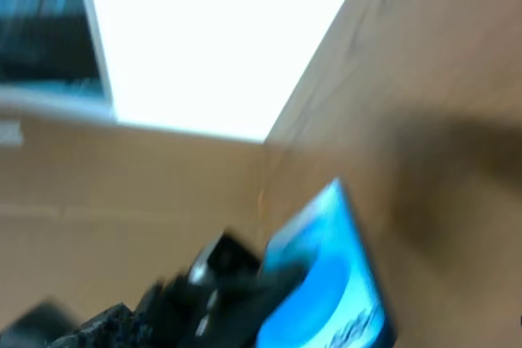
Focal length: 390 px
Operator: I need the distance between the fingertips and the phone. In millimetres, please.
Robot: 70 millimeters
